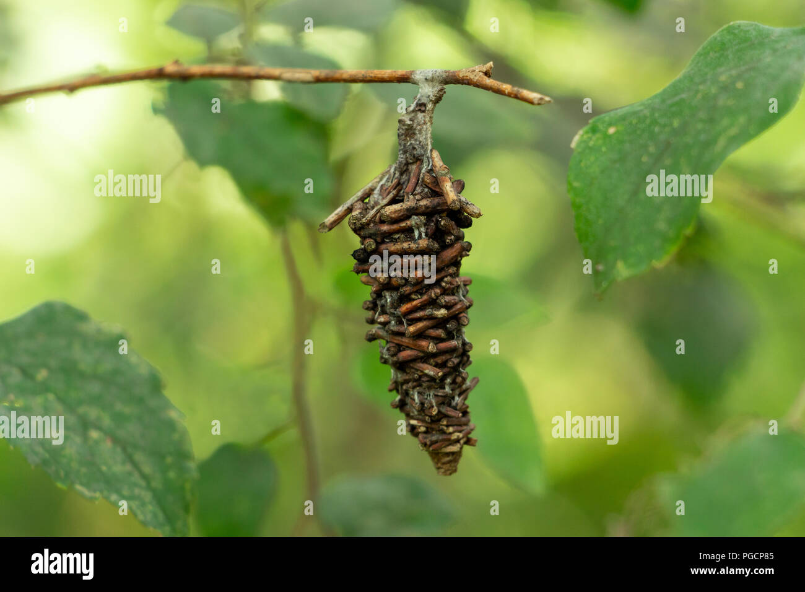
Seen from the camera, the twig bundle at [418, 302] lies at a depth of 10 cm.
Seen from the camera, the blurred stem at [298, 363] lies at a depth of 16 cm.
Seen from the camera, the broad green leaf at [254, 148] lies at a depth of 15 cm.
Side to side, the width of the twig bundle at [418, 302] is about 1 cm.
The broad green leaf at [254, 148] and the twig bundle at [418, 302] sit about 6 cm from each other.
